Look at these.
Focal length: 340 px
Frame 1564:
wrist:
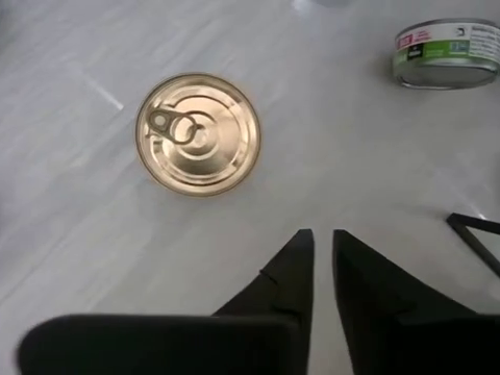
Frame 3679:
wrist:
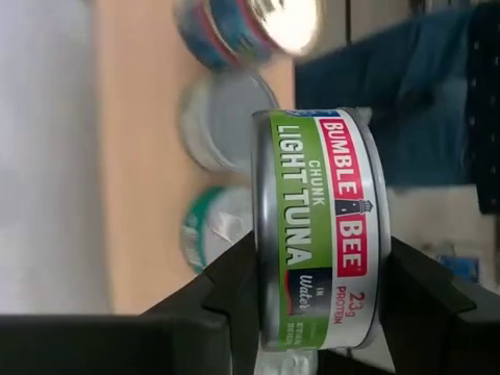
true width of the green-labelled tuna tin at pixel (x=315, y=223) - 34 millimetres.
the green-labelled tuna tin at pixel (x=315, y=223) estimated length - 69 millimetres.
